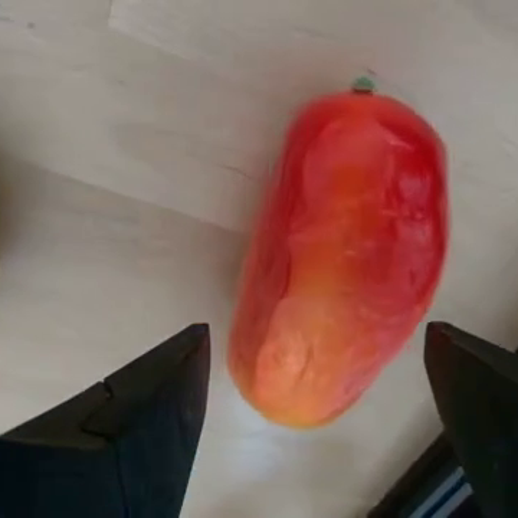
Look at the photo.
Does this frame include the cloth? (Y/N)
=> N
Could a parallel gripper set to 0.04 m close around the red-orange fruit near column 341, row 259? (Y/N)
=> N
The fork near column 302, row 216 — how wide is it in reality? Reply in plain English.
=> I can't see the fork here.
